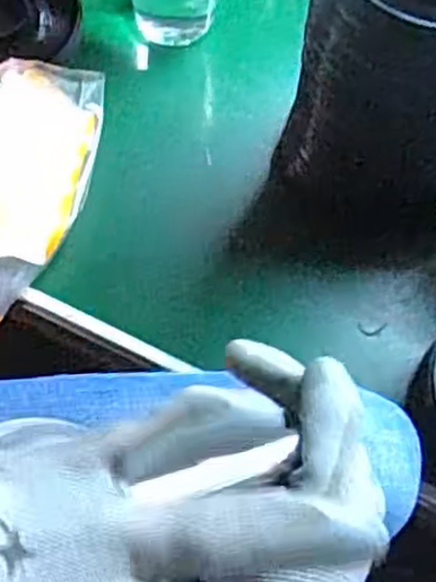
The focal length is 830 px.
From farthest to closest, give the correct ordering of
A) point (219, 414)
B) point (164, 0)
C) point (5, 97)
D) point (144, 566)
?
1. point (164, 0)
2. point (5, 97)
3. point (219, 414)
4. point (144, 566)

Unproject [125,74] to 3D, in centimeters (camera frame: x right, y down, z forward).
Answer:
(-7.3, -16.9, 65.4)

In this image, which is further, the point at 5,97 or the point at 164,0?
the point at 164,0

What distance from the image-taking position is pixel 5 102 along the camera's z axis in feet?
1.881

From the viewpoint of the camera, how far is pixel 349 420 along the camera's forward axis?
338 millimetres

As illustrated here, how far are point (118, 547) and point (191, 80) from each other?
1.667ft

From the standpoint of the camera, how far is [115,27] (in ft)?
2.195

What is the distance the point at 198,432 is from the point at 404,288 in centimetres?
38.0

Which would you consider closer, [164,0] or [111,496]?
[111,496]

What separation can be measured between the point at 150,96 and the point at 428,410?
0.317 metres

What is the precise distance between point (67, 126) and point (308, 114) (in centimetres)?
16.4

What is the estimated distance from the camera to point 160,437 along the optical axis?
22.5 centimetres

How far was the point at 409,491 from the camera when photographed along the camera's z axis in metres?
0.426

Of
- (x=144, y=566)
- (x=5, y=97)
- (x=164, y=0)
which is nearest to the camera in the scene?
(x=144, y=566)

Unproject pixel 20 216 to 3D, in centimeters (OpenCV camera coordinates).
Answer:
(-13.0, -4.9, 54.3)

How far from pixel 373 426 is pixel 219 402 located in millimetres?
209

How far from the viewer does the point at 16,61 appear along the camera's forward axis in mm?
585

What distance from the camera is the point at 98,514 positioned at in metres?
0.206

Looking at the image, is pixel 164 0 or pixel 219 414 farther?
pixel 164 0

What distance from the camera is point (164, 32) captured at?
0.659 meters

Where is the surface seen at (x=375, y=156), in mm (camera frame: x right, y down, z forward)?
(102, -87, 556)

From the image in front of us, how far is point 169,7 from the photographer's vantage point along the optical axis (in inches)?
25.50

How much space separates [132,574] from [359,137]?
0.402 m
